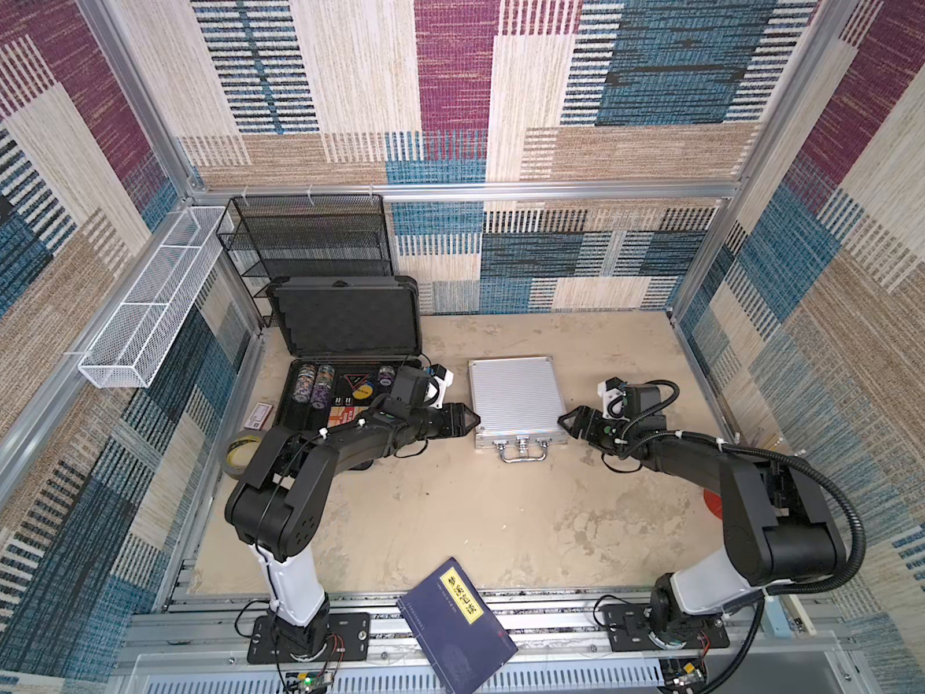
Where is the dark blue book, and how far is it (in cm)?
(454, 629), 75.6 cm
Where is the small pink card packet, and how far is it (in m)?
(259, 413), 1.032 m
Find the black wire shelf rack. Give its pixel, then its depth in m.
(265, 242), 1.076 m
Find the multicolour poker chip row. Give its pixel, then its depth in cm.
(313, 381), 105.3 cm
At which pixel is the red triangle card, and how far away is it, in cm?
(355, 380), 107.5 cm
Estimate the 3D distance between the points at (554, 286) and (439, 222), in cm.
37.0
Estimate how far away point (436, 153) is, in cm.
90.9
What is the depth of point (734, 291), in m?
1.02
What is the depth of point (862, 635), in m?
0.73
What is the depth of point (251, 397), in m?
1.09
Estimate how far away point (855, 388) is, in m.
0.71
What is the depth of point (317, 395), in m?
1.02
